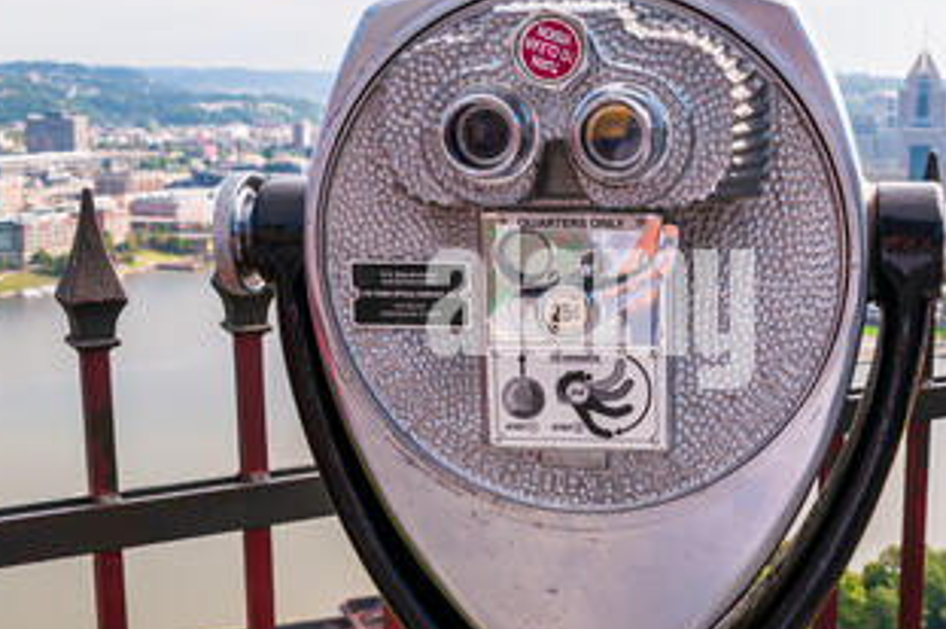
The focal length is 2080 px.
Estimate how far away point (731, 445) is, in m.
1.146
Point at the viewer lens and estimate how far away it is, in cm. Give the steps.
Position in the image: (488, 132)
Edges: (445, 138), (530, 129)
Size in the image = √((530 - 445)² + (138 - 129)²) = 85 px
Physical size ≈ 4.6 cm
Distance = focal length × physical size / size in the image = 2080 × 4.6 / 85 = 112.6 cm
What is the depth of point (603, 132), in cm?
110.7
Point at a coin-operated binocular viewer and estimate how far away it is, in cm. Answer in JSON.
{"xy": [594, 338], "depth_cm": 112.6}
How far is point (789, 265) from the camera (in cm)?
112.6
